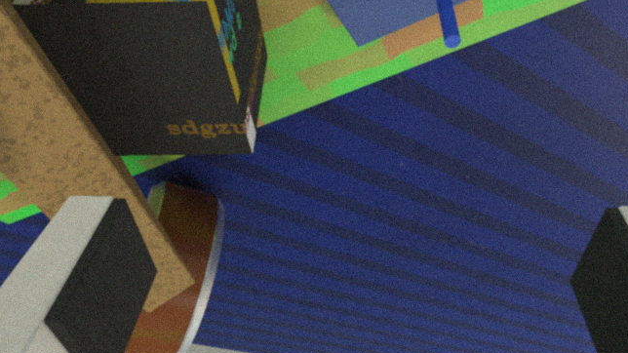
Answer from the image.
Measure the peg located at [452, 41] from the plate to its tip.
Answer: 31 mm
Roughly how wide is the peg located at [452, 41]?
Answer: 4 mm
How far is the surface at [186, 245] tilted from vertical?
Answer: 6 deg
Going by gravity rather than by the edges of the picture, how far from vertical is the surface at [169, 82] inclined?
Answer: 90 deg
